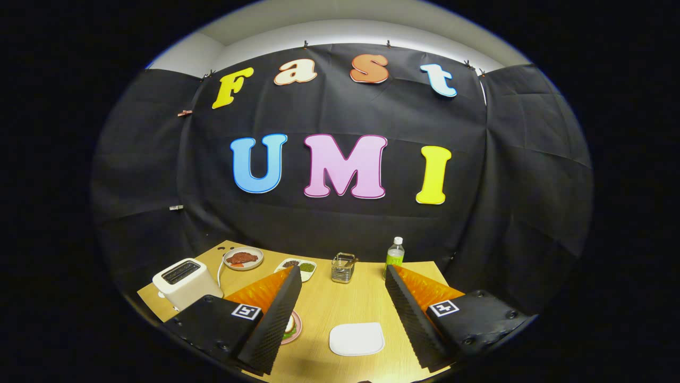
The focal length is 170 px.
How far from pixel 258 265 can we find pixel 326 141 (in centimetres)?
70.9

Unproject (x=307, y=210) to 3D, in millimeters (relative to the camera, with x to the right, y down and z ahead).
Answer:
(-174, 62, 796)

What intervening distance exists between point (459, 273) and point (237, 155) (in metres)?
1.478

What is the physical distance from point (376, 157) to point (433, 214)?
16.56 inches

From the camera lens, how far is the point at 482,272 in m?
0.641

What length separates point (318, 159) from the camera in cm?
74.0

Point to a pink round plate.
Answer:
(299,329)

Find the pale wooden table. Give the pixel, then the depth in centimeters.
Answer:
[324,308], 44.5 centimeters

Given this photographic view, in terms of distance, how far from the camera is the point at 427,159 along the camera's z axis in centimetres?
72.6

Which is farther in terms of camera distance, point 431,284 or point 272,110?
point 272,110

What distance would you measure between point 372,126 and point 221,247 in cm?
107.6

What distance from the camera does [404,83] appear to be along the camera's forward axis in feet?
2.139

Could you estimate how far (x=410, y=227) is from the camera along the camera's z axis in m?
0.796

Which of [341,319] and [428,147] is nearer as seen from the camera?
[341,319]

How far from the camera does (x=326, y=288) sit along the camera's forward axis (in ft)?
1.834

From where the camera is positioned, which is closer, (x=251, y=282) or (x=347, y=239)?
(x=251, y=282)

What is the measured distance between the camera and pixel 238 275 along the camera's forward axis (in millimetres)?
559

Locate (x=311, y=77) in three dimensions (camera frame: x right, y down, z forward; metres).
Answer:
(-0.171, -0.701, 0.664)

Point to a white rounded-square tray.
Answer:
(356, 339)

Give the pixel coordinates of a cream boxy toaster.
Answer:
(186, 282)

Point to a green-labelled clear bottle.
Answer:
[393,256]

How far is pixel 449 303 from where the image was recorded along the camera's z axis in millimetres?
65
